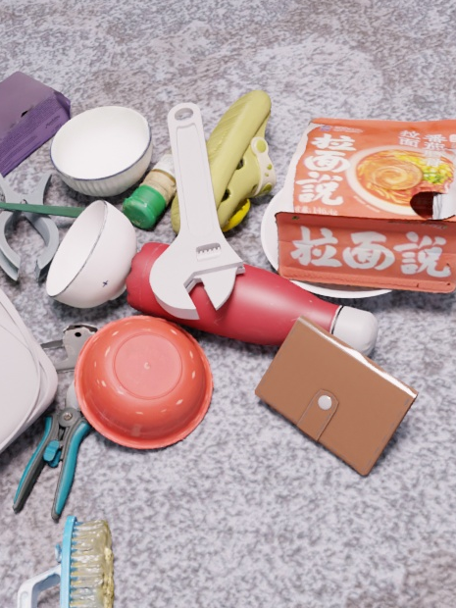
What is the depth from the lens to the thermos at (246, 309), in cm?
85.3
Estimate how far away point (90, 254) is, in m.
0.89
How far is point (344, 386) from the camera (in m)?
0.77
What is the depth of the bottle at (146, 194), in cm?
100.3
